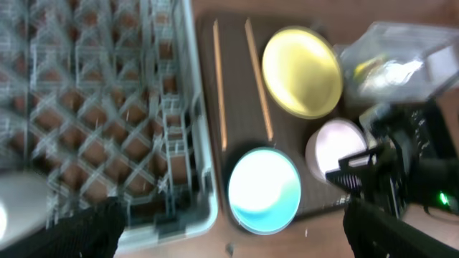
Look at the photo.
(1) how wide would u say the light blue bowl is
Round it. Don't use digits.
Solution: Twelve centimetres
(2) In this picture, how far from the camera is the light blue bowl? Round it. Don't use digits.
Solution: Thirty-nine centimetres
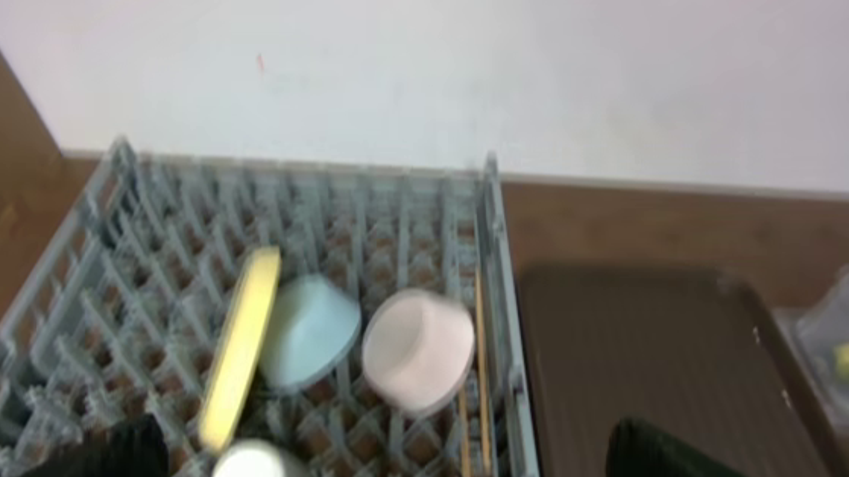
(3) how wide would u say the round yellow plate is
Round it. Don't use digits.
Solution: Three centimetres
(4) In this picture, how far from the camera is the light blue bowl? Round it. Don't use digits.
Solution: Forty-five centimetres
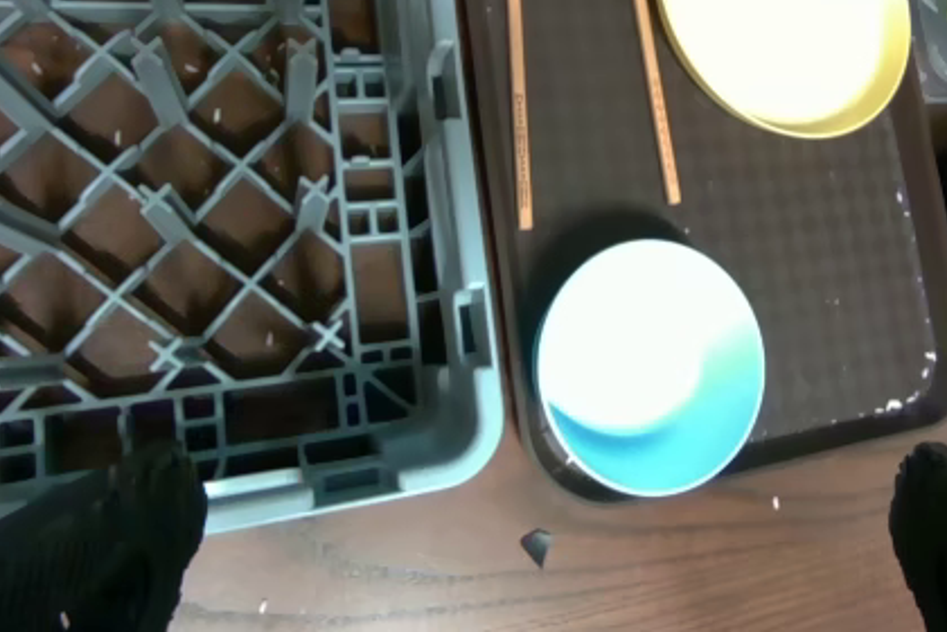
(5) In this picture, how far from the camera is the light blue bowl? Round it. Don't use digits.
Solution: Thirty-nine centimetres
